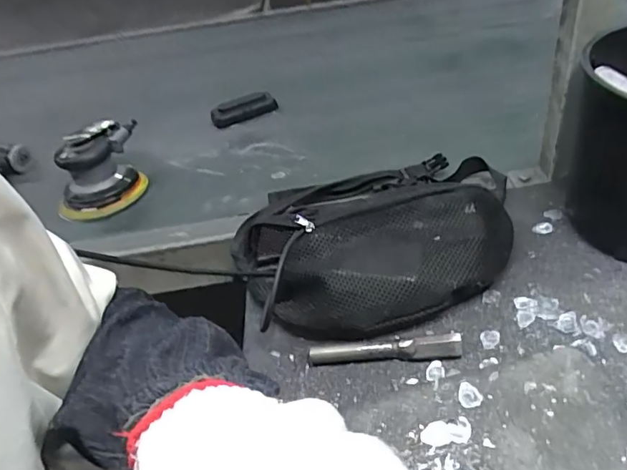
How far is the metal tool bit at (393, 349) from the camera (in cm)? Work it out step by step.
Edge pixels: (306, 359), (462, 344)
Real size ≈ 14.0 cm
Size in pixels = √((462 − 306)² + (359 − 344)²) = 157 px
Focal length ≈ 490 px
Distance = focal length × real size / size in pixels = 490 × 14.0 / 157 = 43.7 cm
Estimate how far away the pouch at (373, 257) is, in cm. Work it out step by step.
Edge pixels: (247, 285), (512, 223)
Real size ≈ 29.1 cm
Size in pixels = √((512 − 247)² + (285 − 223)²) = 272 px
Distance = focal length × real size / size in pixels = 490 × 29.1 / 272 = 52.4 cm
